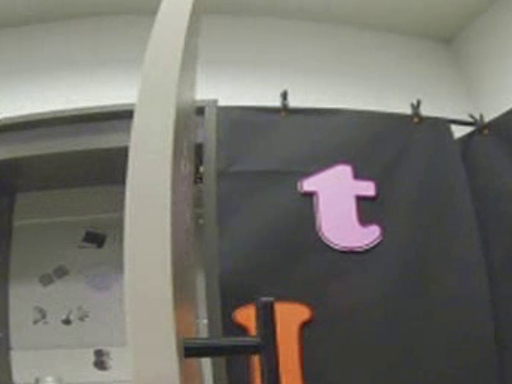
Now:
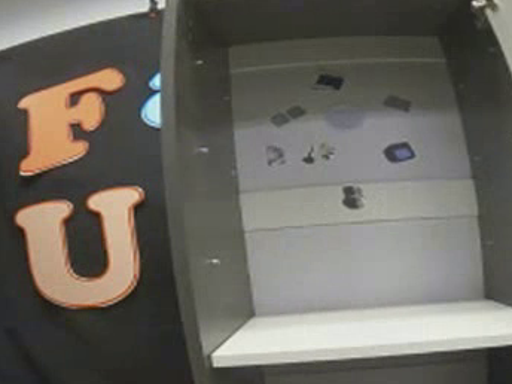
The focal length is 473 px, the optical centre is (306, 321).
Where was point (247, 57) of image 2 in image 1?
[29, 207]
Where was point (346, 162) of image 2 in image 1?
[97, 326]
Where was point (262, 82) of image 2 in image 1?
[37, 237]
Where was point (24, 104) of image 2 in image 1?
out of view
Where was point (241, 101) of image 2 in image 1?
[18, 257]
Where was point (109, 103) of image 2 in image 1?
out of view
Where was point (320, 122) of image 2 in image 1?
[80, 284]
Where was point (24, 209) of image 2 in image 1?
out of view
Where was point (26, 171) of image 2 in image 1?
out of view
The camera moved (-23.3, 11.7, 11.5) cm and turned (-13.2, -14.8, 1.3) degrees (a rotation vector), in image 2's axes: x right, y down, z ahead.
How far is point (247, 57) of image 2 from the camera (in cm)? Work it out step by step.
Match in image 1: (29, 207)
Lens distortion: too large to triangulate
Depth ≈ 72.5 cm
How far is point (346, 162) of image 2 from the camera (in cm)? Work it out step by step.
Match in image 1: (97, 326)
Lens distortion: too large to triangulate
Depth ≈ 75.1 cm
